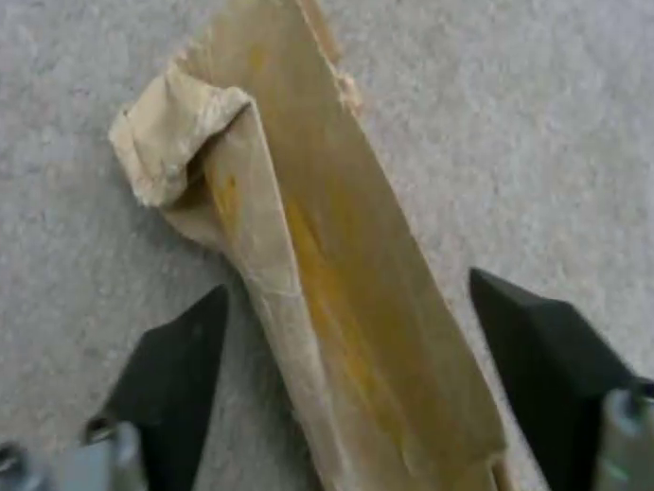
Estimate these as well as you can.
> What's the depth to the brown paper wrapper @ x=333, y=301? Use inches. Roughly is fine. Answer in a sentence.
By my estimate, the brown paper wrapper @ x=333, y=301 is 5 inches from the camera.
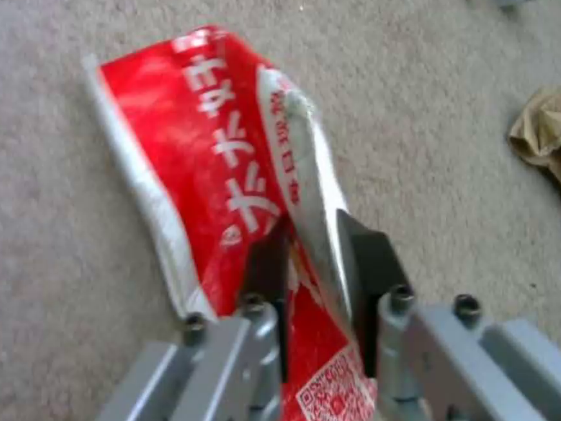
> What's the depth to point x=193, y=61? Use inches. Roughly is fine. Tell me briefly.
By my estimate, point x=193, y=61 is 6 inches from the camera.
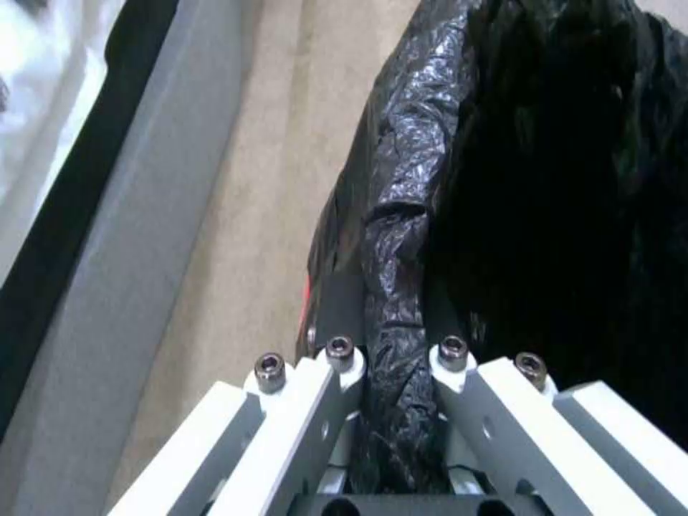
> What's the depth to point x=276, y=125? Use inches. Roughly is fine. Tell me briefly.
By my estimate, point x=276, y=125 is 29 inches from the camera.
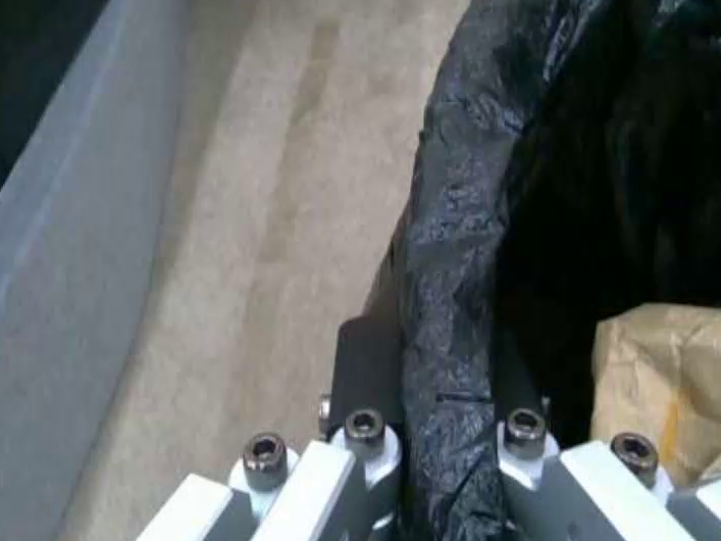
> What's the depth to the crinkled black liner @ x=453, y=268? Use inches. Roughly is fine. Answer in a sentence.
By my estimate, the crinkled black liner @ x=453, y=268 is 4 inches from the camera.
